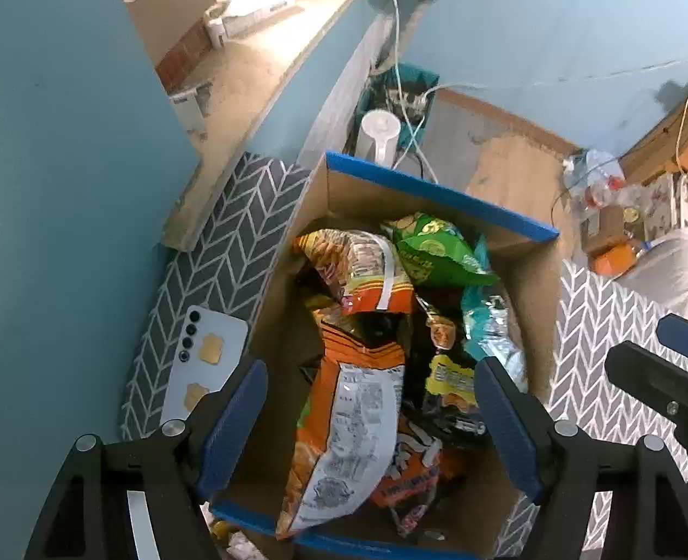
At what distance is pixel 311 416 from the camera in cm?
19.7

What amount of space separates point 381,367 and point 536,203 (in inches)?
49.56

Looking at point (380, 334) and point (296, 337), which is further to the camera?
point (296, 337)

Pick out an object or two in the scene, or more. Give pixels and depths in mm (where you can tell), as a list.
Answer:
- pale blue phone [204, 362]: 319 mm
- wooden ledge [256, 67]: 384 mm
- green chip bag [439, 253]: 245 mm
- orange-and-clear bag [365, 272]

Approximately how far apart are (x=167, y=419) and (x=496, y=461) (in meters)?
0.330

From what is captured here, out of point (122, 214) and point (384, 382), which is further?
point (122, 214)

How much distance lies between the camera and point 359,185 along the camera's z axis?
293 millimetres

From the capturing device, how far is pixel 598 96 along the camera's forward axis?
34.70 inches

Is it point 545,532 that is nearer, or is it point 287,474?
point 545,532

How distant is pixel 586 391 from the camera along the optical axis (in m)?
0.323

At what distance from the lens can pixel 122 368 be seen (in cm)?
30.1

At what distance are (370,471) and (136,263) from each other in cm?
28.2

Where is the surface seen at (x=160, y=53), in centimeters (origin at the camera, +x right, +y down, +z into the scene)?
(-21.3, -25.0, 27.1)

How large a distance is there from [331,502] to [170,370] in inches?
9.00

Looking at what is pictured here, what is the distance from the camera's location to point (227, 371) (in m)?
0.318

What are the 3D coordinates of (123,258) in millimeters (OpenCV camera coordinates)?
(-211, -19, 269)

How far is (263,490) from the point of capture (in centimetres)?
25.6

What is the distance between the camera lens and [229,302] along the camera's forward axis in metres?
0.340
